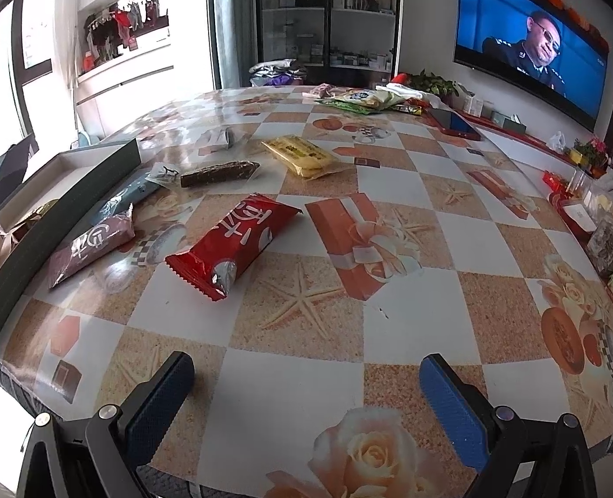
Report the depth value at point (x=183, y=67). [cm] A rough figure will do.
128 cm
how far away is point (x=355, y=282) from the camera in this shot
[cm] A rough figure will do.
15 cm
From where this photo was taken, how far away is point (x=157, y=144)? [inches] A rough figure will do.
13 in
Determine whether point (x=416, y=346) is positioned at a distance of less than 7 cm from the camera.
no
